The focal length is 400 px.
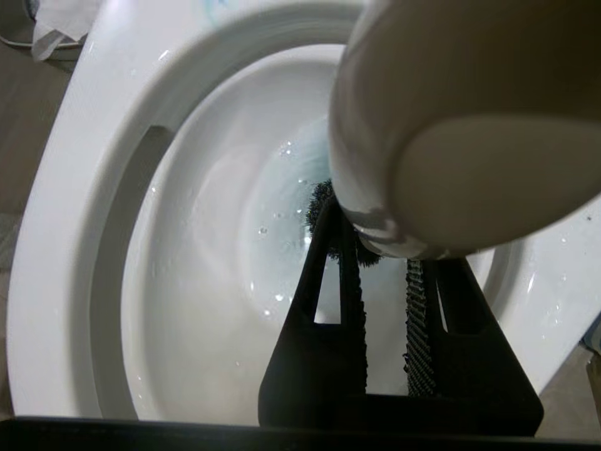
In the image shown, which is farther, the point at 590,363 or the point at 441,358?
the point at 590,363

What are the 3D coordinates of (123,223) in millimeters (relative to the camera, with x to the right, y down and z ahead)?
(-136, -2, 328)

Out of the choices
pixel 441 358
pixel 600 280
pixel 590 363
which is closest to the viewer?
pixel 441 358

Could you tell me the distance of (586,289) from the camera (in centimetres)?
23.6

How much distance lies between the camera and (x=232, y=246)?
0.415 m

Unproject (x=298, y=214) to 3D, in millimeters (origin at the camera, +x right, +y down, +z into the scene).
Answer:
(-1, -12, 434)

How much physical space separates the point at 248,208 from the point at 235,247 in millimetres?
41

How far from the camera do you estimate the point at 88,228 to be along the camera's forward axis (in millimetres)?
290

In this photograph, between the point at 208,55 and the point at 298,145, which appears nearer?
the point at 208,55

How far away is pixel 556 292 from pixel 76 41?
1.479 feet

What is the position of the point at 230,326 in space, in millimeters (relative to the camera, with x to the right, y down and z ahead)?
(-68, 98, 407)

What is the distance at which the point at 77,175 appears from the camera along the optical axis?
282 mm

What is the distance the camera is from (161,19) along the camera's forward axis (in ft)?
0.882

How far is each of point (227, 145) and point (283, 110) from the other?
0.197ft

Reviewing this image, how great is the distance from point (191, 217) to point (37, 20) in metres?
0.243

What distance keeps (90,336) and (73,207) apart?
3.88 inches

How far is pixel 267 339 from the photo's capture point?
0.412 meters

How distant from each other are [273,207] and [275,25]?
0.615 ft

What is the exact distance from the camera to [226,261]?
41.4 cm

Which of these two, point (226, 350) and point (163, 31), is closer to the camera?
point (163, 31)

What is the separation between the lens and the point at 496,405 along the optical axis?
0.069 m

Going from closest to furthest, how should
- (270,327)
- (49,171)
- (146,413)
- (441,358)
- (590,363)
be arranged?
(441,358) → (49,171) → (146,413) → (270,327) → (590,363)

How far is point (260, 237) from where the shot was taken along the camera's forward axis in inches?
16.66
